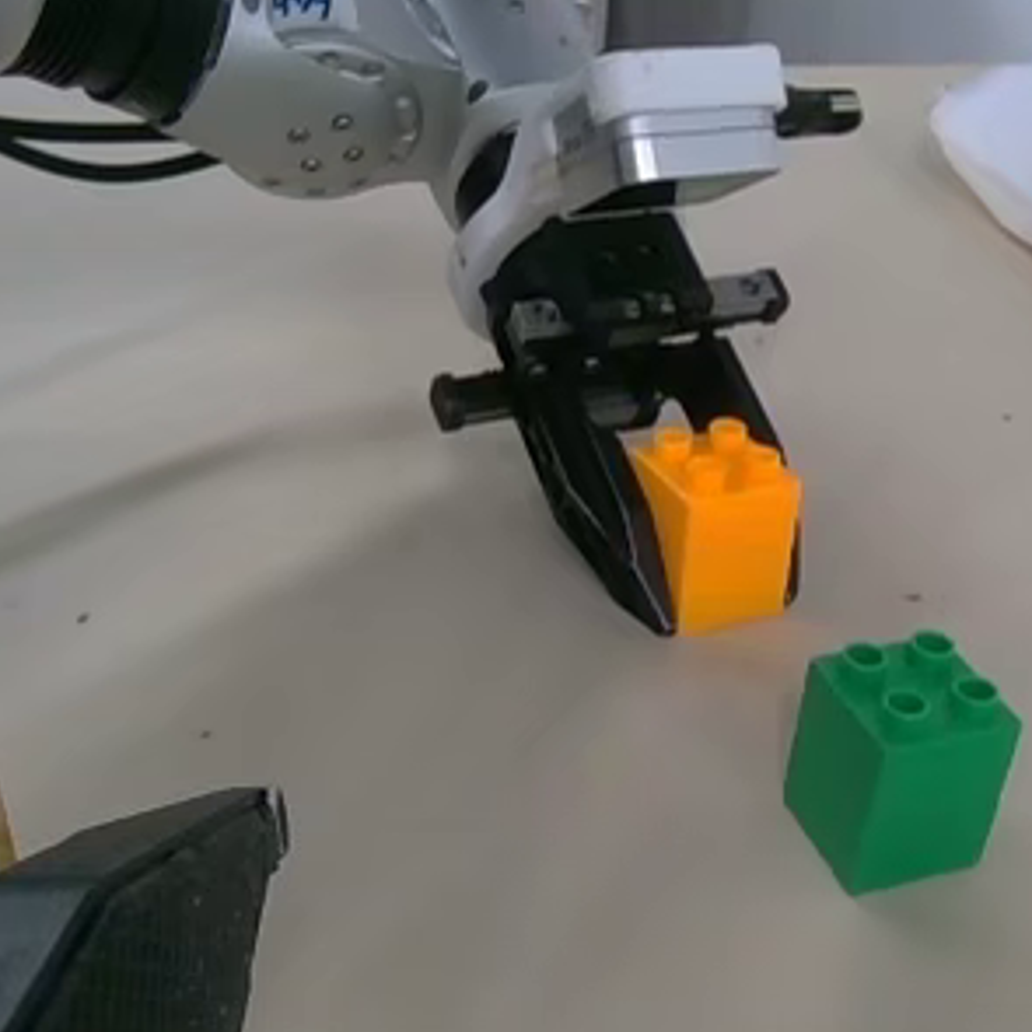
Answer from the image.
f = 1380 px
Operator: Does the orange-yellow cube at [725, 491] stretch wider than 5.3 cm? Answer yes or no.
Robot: no
